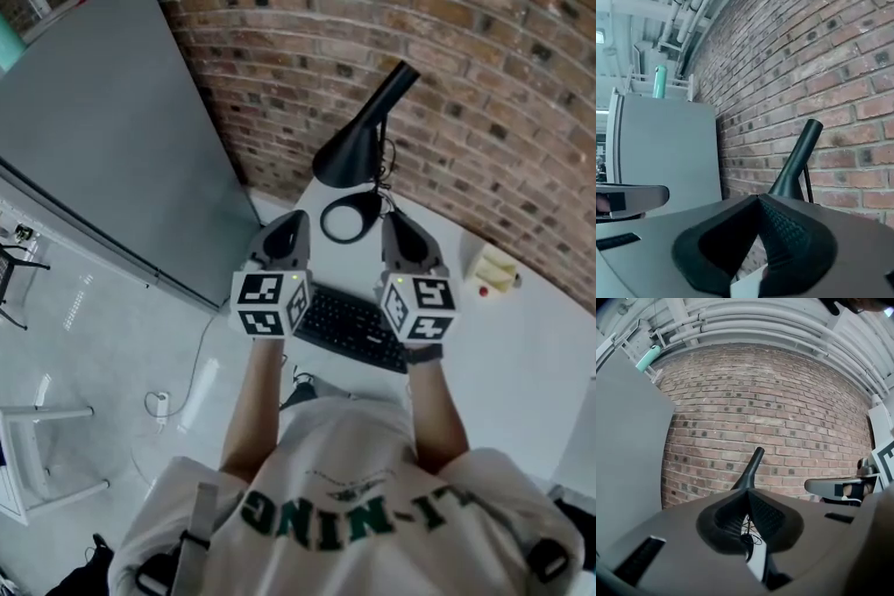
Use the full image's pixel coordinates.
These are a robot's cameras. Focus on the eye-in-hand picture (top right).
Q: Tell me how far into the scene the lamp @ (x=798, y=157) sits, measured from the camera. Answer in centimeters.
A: Roughly 30.3 cm from the viewpoint.
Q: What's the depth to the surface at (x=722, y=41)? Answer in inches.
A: Roughly 33.3 in.
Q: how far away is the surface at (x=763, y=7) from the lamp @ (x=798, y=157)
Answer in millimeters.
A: Roughly 788 mm in a straight line.
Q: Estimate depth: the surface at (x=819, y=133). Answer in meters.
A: About 0.303 m from the camera.
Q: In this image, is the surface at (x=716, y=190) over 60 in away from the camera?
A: No.
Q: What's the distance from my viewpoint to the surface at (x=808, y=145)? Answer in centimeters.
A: Roughly 30.1 cm from the viewpoint.
